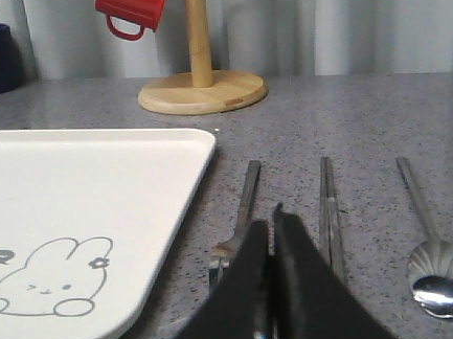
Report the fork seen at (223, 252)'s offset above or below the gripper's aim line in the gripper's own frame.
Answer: 0.101 m down
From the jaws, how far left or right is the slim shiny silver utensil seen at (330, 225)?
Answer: 0.037 m right
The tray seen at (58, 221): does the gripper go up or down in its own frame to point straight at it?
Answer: Down
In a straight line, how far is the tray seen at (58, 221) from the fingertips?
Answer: 0.276 m
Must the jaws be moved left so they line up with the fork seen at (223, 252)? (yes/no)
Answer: Yes
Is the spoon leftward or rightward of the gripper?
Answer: Right
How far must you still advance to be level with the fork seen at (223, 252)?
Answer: 0.143 m
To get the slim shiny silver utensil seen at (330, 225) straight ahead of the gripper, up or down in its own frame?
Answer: Down
